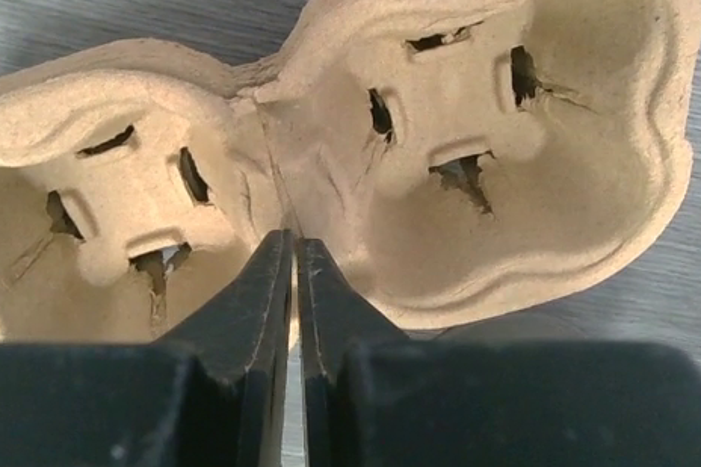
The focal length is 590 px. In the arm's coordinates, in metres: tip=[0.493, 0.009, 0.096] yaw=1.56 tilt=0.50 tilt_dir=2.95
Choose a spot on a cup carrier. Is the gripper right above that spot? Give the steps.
Cup carrier: at (528, 148)
Spot straight below the gripper: (291, 249)
Gap right in the picture ≈ 0.078 m
Gap up in the picture ≈ 0.013 m
Picture right, in the arm's axes = (cos(yaw), sin(yaw)) = (cos(1.56), sin(1.56)) = (0.011, 1.000)
Picture up, in the arm's axes = (-sin(yaw), cos(yaw)) = (-1.000, 0.011)
Move = gap right × picture right + gap up × picture up = 0.078 × (0.011, 1.000) + 0.013 × (-1.000, 0.011) = (-0.012, 0.078) m
Target = tip + move = (0.493, 0.009) + (-0.012, 0.078) = (0.481, 0.087) m
Length of the move = √((-0.012)² + 0.078²) = 0.079 m
Lined up (within 0.02 m)? 0.079 ≥ 0.02, so no
